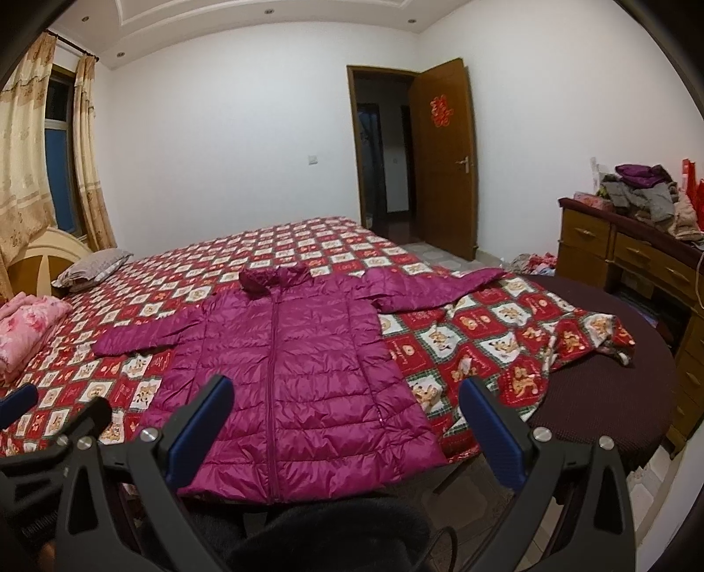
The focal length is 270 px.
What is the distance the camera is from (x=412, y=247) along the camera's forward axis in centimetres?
297.7

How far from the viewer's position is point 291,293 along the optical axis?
2.204 feet

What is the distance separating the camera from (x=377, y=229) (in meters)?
3.652

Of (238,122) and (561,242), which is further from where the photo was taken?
(238,122)

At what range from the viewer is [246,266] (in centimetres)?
94.0

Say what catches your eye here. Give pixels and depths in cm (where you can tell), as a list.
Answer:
- jacket [299,378]: 39.8 cm
- open door [445,159]: 226.2 cm
- dresser [616,251]

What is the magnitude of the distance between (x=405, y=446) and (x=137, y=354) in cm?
60.6

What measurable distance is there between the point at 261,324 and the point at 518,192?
81.13 inches

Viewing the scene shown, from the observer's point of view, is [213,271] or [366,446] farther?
[213,271]

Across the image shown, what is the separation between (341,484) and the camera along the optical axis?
278 mm

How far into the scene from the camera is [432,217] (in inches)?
108.74

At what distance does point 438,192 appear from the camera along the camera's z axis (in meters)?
2.537

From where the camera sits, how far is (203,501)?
251 millimetres

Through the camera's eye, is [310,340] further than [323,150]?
No

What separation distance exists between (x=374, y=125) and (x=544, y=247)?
3.307m

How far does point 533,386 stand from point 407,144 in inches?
176.13

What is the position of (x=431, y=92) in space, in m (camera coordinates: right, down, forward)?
(0.865, -2.076, 2.007)

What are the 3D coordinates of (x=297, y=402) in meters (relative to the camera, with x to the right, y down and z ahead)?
(-0.066, 0.143, 0.362)
